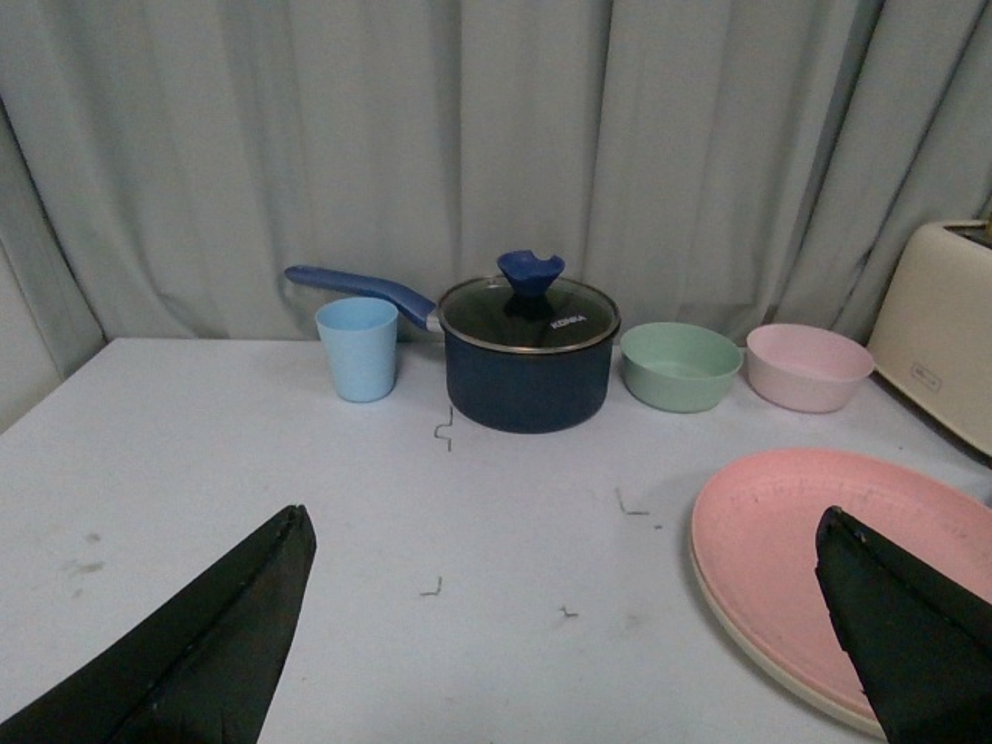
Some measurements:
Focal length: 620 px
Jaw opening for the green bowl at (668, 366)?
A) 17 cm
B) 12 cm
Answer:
B) 12 cm
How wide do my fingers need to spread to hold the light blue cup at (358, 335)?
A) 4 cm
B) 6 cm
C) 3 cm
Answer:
B) 6 cm
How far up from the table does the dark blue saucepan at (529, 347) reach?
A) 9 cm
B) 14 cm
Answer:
B) 14 cm
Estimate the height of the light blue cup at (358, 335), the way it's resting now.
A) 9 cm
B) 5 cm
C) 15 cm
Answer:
A) 9 cm
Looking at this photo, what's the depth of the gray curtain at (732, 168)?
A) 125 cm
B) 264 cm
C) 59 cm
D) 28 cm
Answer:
C) 59 cm
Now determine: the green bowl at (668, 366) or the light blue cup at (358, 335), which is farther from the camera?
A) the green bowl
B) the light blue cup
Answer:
A) the green bowl
